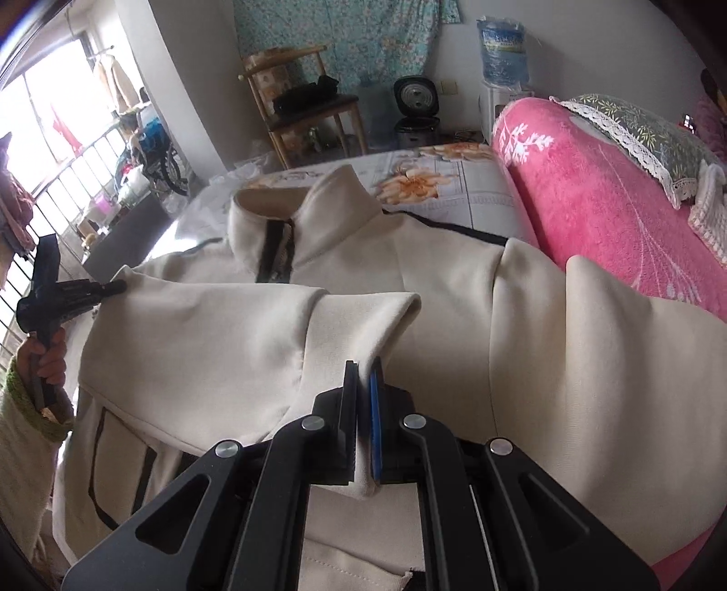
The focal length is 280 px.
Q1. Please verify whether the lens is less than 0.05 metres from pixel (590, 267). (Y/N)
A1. N

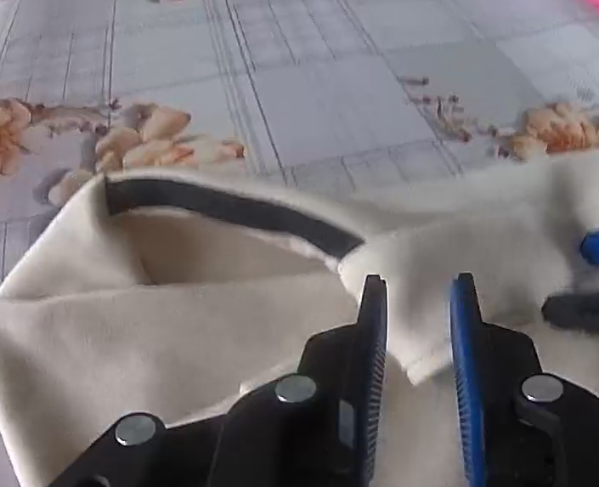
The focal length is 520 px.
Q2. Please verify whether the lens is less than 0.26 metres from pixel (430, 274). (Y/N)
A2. Y

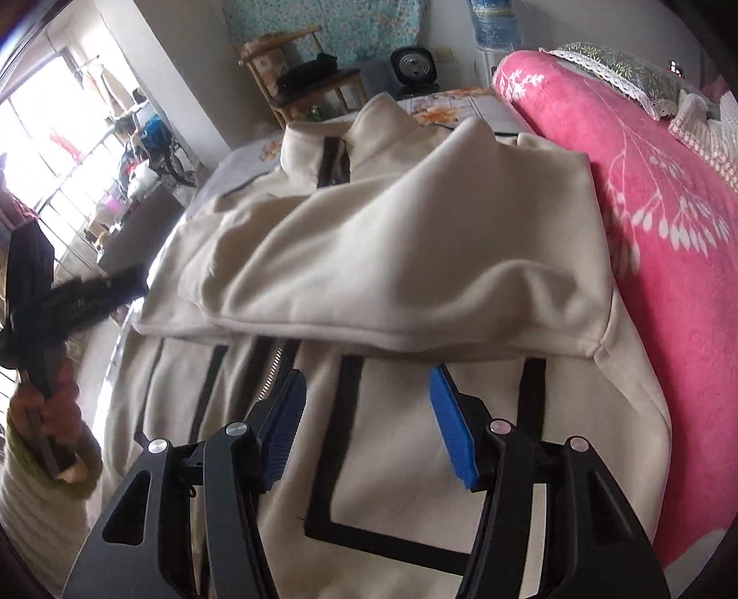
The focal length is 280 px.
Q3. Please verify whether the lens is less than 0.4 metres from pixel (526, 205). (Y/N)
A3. Y

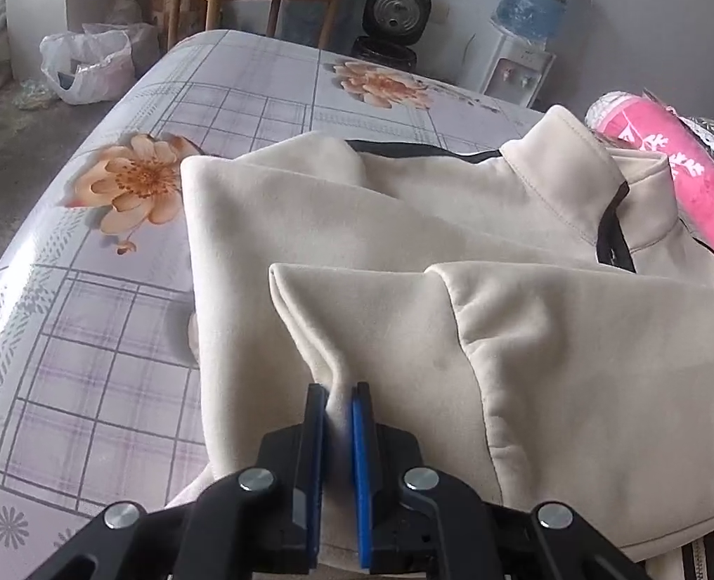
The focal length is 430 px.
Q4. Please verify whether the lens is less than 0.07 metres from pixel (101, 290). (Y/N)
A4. N

